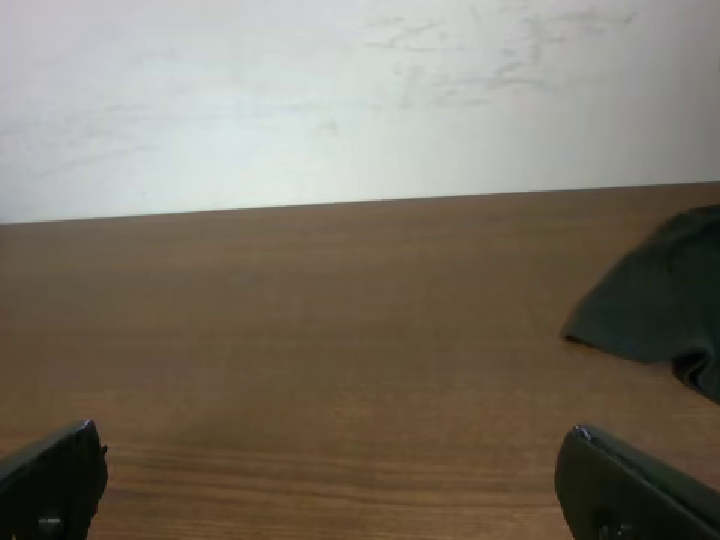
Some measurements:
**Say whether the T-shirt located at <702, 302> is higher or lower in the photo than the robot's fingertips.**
higher

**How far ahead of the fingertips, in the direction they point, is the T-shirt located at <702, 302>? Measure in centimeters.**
26.3 centimeters

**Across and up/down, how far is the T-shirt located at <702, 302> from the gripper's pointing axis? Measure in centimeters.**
29.1 centimeters right, then 11.0 centimeters down

